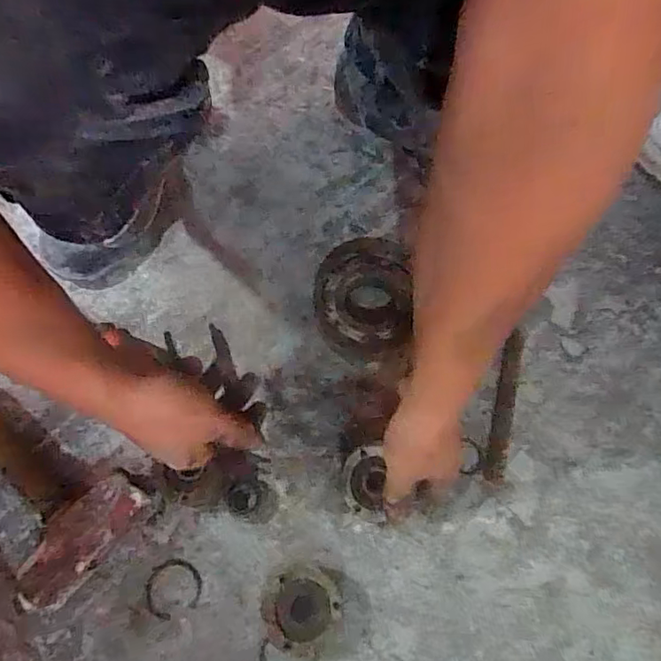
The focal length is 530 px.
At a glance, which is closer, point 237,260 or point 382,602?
point 382,602

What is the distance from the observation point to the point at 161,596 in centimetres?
46.3

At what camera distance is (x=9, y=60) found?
0.702ft

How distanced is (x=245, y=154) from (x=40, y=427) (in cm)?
37.1

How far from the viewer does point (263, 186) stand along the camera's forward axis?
61.1cm

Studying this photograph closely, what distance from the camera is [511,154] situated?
246 millimetres

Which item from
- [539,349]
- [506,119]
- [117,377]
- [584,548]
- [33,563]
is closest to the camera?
[506,119]

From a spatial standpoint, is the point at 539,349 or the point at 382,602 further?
the point at 539,349

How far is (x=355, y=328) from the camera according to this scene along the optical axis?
1.729ft

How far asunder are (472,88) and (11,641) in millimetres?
528

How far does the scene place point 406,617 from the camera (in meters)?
0.462

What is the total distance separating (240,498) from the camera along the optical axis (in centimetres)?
48.6

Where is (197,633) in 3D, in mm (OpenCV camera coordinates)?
(-115, 262, 454)

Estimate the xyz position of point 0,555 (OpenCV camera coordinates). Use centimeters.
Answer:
(-30.1, 20.5, 47.9)

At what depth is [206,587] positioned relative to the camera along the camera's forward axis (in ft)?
1.530

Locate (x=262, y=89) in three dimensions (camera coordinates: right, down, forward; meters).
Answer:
(-0.085, -0.301, 0.655)

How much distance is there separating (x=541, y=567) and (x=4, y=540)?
486 mm

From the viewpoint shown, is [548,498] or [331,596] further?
[548,498]

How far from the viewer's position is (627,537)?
486mm

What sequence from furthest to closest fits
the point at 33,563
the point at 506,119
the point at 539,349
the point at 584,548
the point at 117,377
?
the point at 539,349, the point at 584,548, the point at 33,563, the point at 117,377, the point at 506,119

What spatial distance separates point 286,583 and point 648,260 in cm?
49.4

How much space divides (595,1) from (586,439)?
0.425 metres

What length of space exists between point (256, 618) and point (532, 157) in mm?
424
